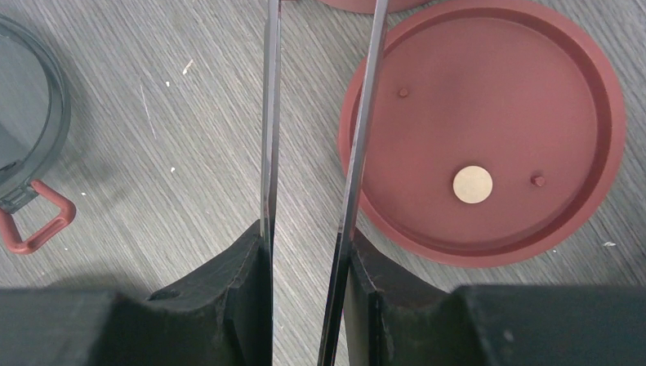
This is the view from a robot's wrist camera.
1. Who's farther from the camera here, pixel 507,210 or pixel 221,207?
pixel 221,207
2. Please tell me the depth of the flat red lid near 485,127 as seen from the camera. I need it in centimeters.
20.0
3. what's the gap in depth from pixel 464,71 to pixel 346,359
I need it in centimeters.
3.3
4. Work out how far pixel 164,11 is from the camera's viewpoint. I need it in centimeters.
22.2
